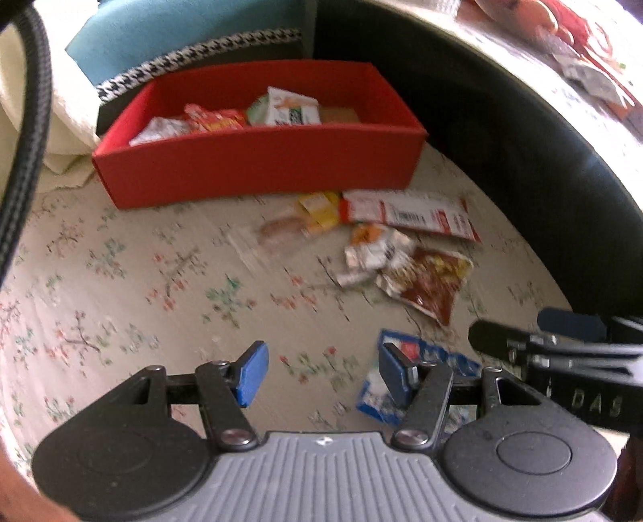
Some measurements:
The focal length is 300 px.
Quick check: how far is the surface at [471, 174] from the surface at [271, 135] in mm? Use a full sentence. Answer: The actual distance between the surface at [471, 174] and the surface at [271, 135] is close to 225 millimetres.
Could you estimate how far the surface at [319, 195] is from the camera in mm? Use a full sentence. Answer: From where the picture was taken, the surface at [319, 195] is about 254 millimetres away.
what depth is the surface at [357, 178] at
Answer in mm. Tell me briefly. Answer: The surface at [357, 178] is at a depth of 246 millimetres.
Camera-to-surface at [250, 266] range in mm? Use a full sentence. Answer: From the lens, the surface at [250, 266] is about 221 millimetres away.
The surface at [271, 135] or the surface at [486, 274], which one's closer? Use a full sentence. Answer: The nearer to the camera, of the surface at [486, 274] and the surface at [271, 135], is the surface at [271, 135].
